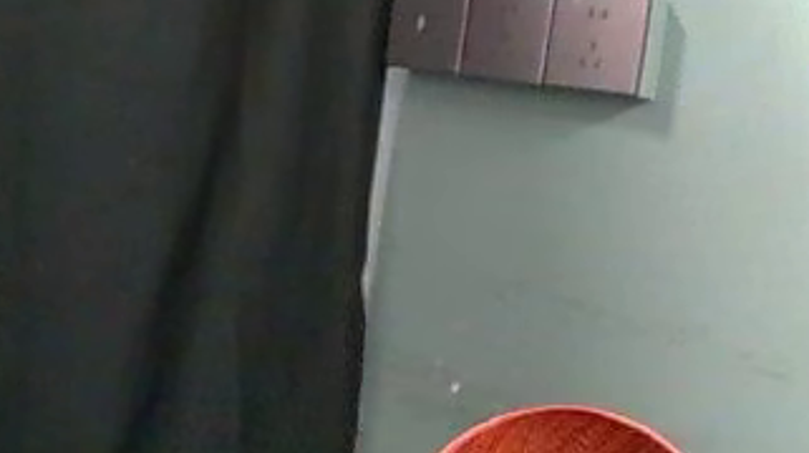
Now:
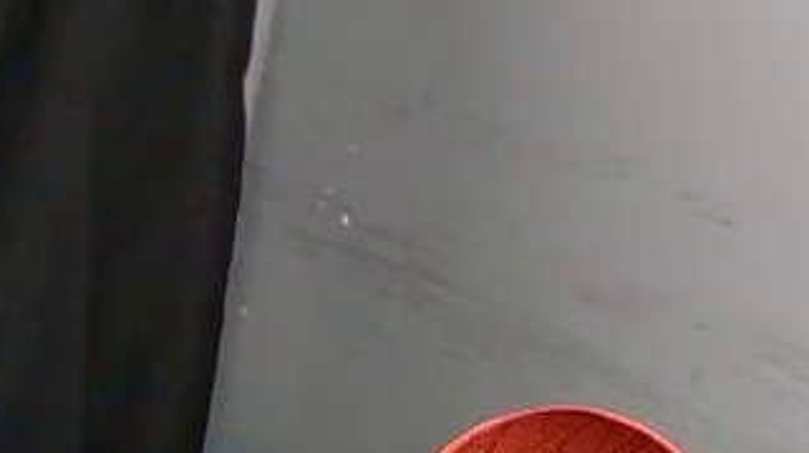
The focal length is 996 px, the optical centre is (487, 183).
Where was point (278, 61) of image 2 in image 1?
[389, 255]
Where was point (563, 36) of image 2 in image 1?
[630, 227]
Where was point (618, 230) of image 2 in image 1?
[690, 386]
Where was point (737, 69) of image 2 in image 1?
[776, 249]
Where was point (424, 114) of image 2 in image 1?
[517, 295]
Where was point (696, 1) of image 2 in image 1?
[738, 195]
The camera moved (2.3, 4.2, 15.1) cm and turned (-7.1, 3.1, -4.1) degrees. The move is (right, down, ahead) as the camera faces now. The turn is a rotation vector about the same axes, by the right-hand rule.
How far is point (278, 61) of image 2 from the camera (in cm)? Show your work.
In image 1: (389, 255)
Lens distortion: small
Without the rotation = (389, 255) rotated by (7.1, -3.1, 4.1) degrees = (334, 122)
Disparity in y = 122 − 61 = 61 px
Pixels from centre = 122 − 183 = -61 px
Depth = (focal length × move down − pixels from centre × move ahead) / disparity = (996 × 4.2 − (-61) × 15.1) / 61 = (4183.2 − (-921.1)) / 61 = 5104.3 / 61 = 83.7 cm
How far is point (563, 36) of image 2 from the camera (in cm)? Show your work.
In image 1: (630, 227)
Lens distortion: small
Without the rotation = (630, 227) rotated by (7.1, -3.1, 4.1) degrees = (576, 112)
Disparity in y = 112 − 36 = 76 px
Pixels from centre = 112 − 183 = -71 px
Depth = (focal length × move down − pixels from centre × move ahead) / disparity = (996 × 4.2 − (-71) × 15.1) / 76 = (4183.2 − (-1072.1)) / 76 = 5255.3 / 76 = 69.1 cm
